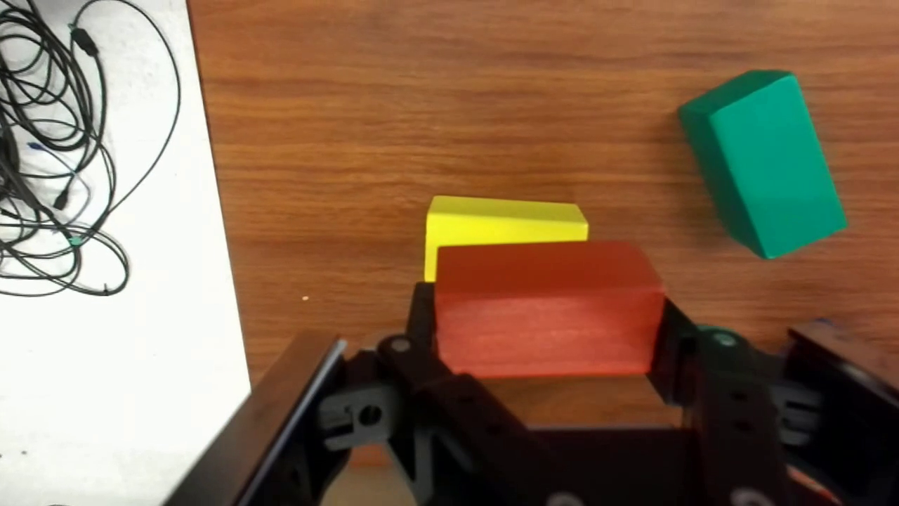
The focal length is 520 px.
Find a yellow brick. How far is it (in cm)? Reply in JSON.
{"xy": [502, 219], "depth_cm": 19.0}
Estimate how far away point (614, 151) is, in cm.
20.7
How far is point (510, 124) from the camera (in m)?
0.207
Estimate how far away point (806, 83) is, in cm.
19.3
